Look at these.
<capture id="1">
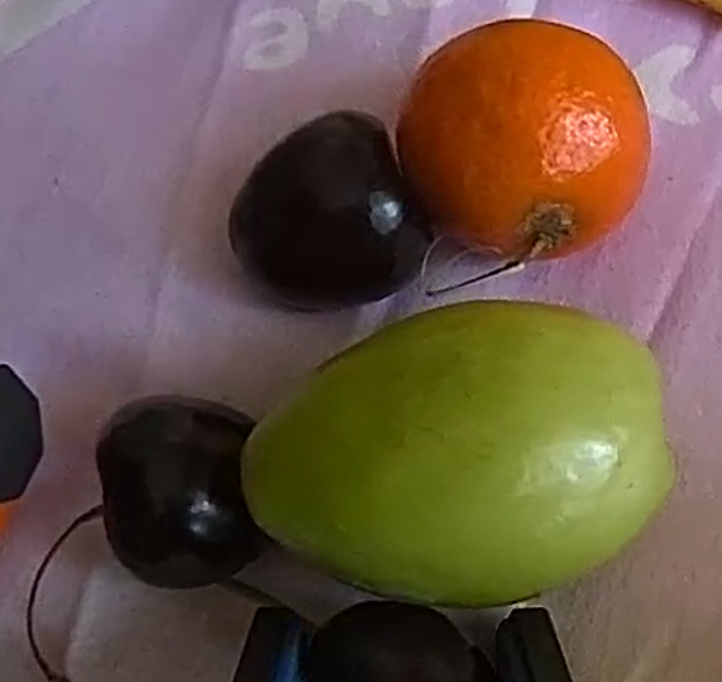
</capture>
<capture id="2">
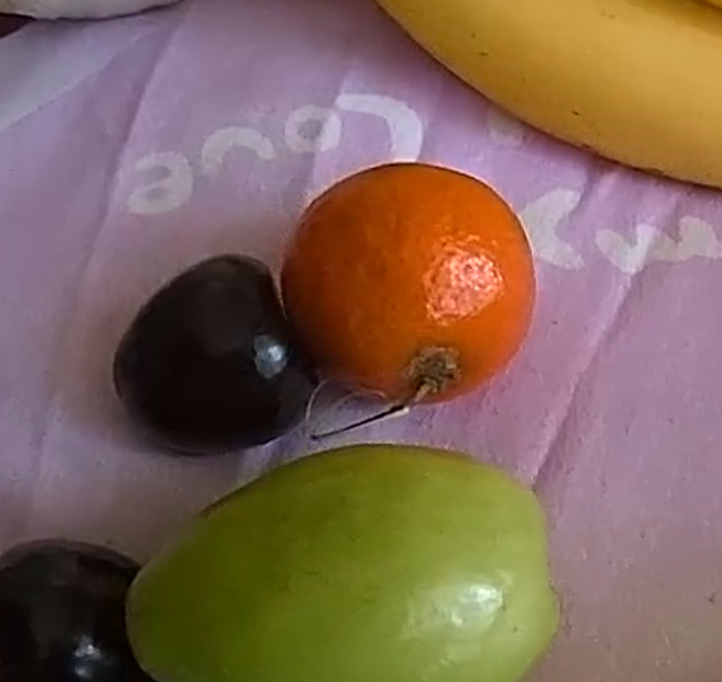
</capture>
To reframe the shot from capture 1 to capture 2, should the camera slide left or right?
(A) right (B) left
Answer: A
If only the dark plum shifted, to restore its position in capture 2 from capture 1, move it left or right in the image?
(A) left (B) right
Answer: A
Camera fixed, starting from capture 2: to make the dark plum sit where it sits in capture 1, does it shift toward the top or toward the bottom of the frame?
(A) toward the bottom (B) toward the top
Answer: B
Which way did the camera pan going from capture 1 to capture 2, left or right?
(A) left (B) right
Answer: B
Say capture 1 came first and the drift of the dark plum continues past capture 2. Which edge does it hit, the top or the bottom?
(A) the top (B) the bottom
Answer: B
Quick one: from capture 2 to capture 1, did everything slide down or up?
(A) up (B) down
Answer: A
